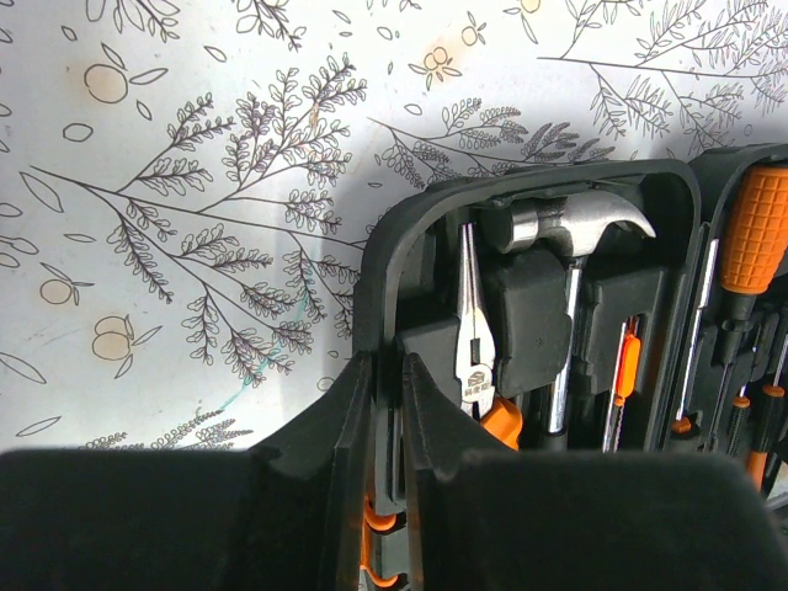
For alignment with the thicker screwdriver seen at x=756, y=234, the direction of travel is right.
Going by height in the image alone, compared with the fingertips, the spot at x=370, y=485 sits lower.
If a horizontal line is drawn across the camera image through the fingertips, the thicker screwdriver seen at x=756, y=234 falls above it.
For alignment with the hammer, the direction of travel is right.
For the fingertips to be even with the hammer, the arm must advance 4.7 centimeters.
